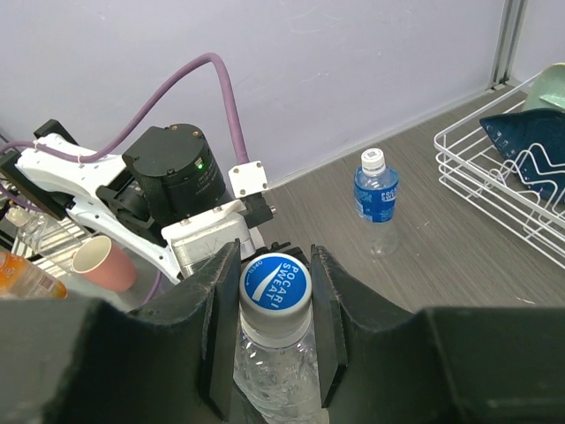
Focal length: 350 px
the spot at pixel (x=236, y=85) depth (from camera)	67.0 centimeters.
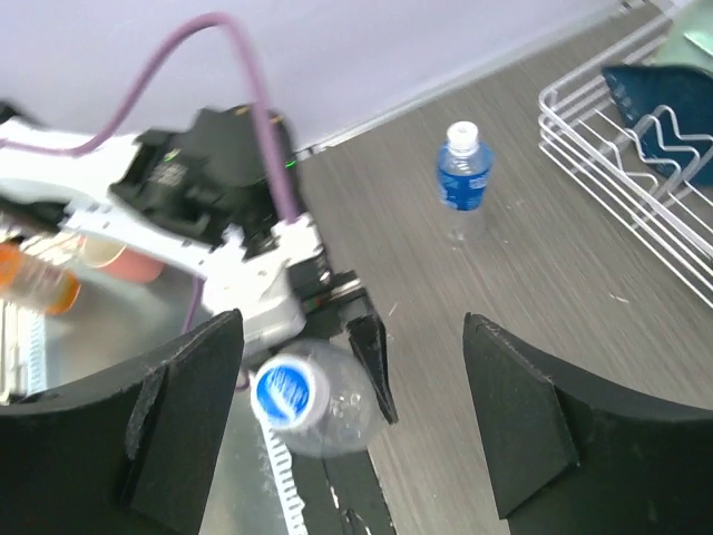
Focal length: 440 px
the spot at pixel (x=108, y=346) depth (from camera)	70.3 centimeters.
